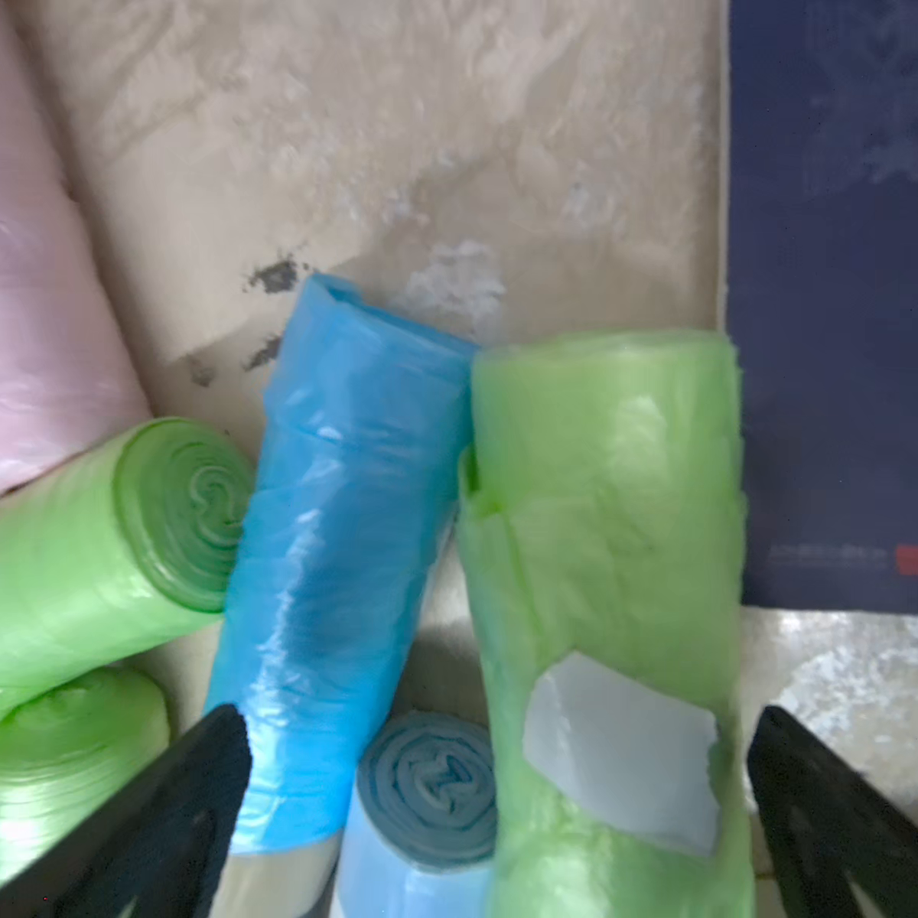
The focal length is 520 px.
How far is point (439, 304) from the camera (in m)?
0.140
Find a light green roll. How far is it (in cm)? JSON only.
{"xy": [41, 766], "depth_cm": 14.4}
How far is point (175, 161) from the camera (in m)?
0.151
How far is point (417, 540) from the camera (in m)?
0.121
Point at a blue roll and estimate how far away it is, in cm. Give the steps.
Pixel: (367, 409)
Edges: (269, 852), (390, 315)
Size in pixels = sqrt((390 - 269)^2 + (852 - 315)^2) = 550 px
True size ≈ 12.4 cm
Distance = focal length * true size / size in pixels = 520 * 12.4 / 550 = 11.7 cm
